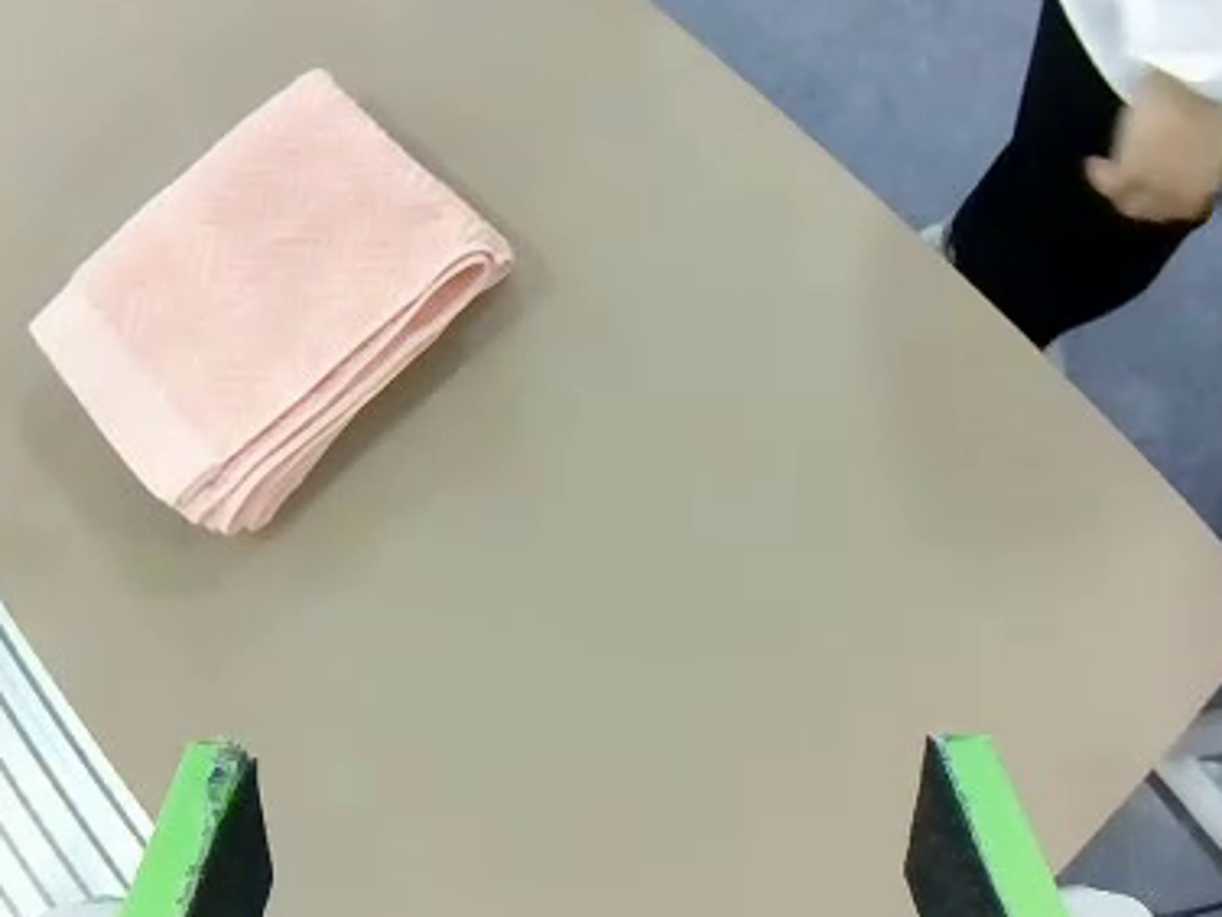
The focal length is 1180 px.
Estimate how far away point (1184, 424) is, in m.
1.60
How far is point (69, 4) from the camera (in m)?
0.83
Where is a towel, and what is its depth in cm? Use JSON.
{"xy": [264, 297], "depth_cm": 67.4}
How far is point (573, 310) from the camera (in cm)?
72.2
